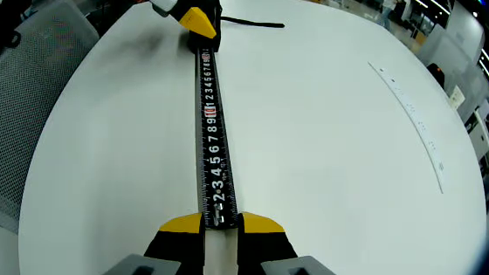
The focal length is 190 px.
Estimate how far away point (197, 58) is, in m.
0.235
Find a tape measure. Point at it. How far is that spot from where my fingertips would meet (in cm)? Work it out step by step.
Where the fingertips would meet: at (228, 207), depth ≈ 12.5 cm
Tape measure: at (213, 155), depth ≈ 14.1 cm
Forward = object depth - fingertip depth = 14.1 - 12.5 = 1.6 cm
Right of the fingertips ≈ -1.1 cm
Down from the fingertips ≈ -3.7 cm
Total distance = sqrt(forward^2 + right^2 + down^2) = sqrt(1.6^2 + (-1.1)^2 + (-3.7)^2) = 4.2 cm
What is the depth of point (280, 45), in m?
0.283
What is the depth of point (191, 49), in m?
0.263
